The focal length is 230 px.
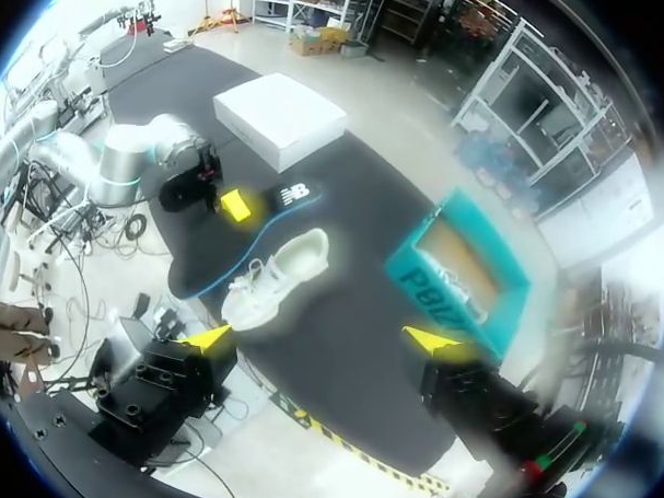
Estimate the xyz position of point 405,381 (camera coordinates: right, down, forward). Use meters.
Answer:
(0.194, 0.344, 0.510)

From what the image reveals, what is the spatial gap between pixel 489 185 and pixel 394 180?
6.534 feet

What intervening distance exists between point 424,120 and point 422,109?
247mm

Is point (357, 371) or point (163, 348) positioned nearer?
point (163, 348)

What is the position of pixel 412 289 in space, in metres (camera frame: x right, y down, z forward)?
(0.205, 0.102, 0.553)

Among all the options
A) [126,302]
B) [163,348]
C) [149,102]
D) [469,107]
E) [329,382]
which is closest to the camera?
[163,348]

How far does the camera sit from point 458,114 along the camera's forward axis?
2115 millimetres

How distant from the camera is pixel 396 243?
0.637m

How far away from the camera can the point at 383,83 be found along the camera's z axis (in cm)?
237.4

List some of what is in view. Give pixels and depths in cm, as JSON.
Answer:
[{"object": "shoe", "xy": [272, 276], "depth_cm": 39.4}, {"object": "teal box", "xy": [461, 271], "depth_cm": 64.3}]

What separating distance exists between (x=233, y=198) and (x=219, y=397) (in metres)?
1.114

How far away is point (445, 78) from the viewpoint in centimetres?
296.2

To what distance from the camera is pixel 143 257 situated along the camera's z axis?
3.711 ft

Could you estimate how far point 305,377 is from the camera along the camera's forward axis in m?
0.473

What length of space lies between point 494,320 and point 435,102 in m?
3.082

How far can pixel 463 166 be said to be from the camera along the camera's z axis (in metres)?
2.059

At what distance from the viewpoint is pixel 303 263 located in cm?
51.9

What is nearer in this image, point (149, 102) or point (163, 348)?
point (163, 348)
